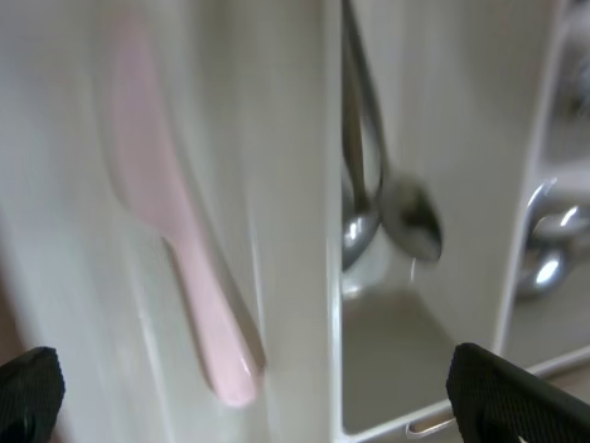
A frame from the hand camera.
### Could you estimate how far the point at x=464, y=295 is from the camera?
0.214 m

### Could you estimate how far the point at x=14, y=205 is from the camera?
0.138 m

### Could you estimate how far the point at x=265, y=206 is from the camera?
0.174 m

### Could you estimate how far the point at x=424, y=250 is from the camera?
0.210 m

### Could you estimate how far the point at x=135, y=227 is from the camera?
0.156 m

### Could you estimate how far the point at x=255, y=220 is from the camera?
0.176 m

